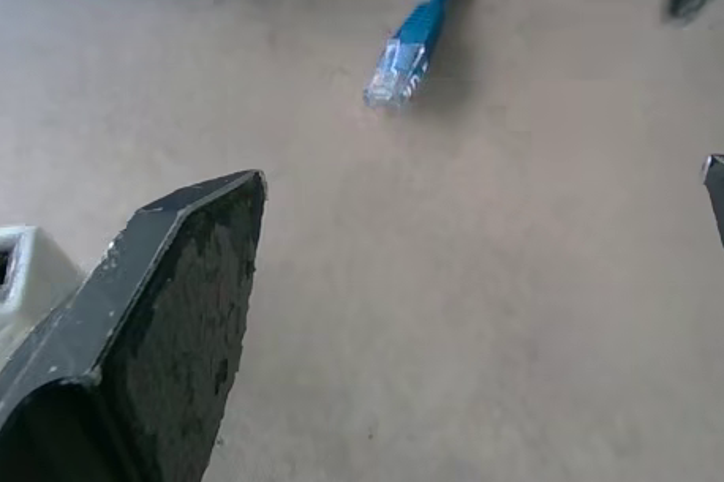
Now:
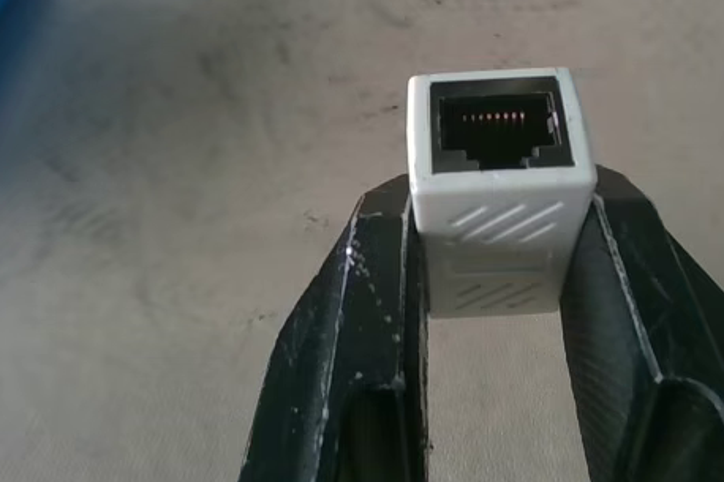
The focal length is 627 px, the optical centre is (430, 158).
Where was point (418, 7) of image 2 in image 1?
out of view
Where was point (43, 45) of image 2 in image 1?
out of view
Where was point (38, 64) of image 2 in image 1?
out of view
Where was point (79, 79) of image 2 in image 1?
out of view
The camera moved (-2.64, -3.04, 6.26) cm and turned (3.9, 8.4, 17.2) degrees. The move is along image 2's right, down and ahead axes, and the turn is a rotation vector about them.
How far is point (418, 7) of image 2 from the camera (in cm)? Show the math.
Match in image 1: out of view, so can't triangulate
Depth by eye ≈ 17.4 cm
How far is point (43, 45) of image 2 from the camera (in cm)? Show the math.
Match in image 1: out of view, so can't triangulate
Depth by eye ≈ 16.7 cm
